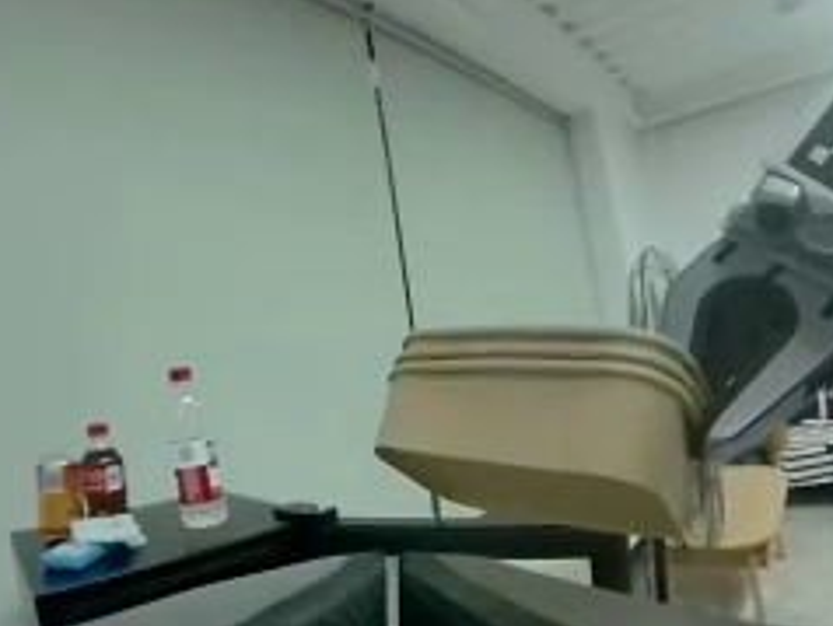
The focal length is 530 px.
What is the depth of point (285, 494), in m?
1.308
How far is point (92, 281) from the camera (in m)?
1.069
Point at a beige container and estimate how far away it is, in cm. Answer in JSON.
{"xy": [523, 424], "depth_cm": 22.0}
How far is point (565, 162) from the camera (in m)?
3.127
